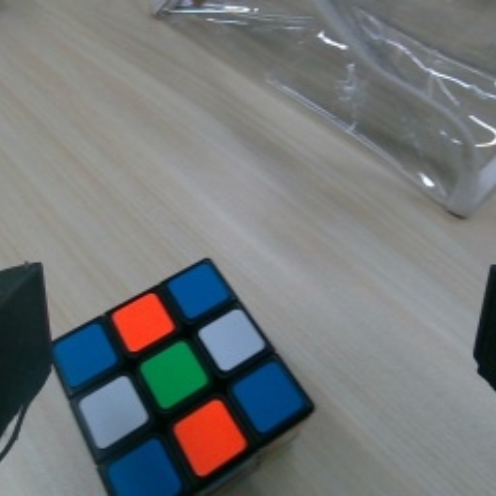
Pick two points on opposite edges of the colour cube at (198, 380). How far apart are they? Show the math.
True size: about 5.4 cm
Edge pixels: (88, 440), (268, 343)
Apparent size = sqrt((268 - 88)^2 + (440 - 343)^2) = 204 px
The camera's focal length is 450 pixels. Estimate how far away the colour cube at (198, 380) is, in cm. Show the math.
Depth = focal length * true size / apparent size = 450 * 5.4 / 204 = 11.9 cm
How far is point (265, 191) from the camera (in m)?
0.229
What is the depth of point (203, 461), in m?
0.111
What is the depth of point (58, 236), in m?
0.219
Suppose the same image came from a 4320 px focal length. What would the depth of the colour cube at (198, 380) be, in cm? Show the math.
Depth = focal length * true size / apparent size = 4320 * 5.4 / 204 = 114.4 cm
